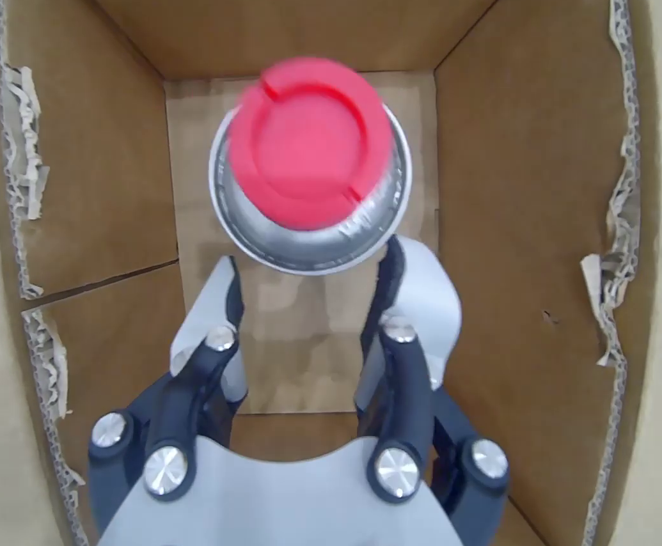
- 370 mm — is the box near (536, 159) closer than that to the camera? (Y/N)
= Y.
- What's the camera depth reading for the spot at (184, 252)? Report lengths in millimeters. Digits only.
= 240
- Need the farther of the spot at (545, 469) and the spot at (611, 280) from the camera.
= spot at (545, 469)
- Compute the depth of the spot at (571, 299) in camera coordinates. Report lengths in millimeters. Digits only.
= 147
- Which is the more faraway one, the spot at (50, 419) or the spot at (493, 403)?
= spot at (493, 403)
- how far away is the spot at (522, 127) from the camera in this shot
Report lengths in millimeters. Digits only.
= 164
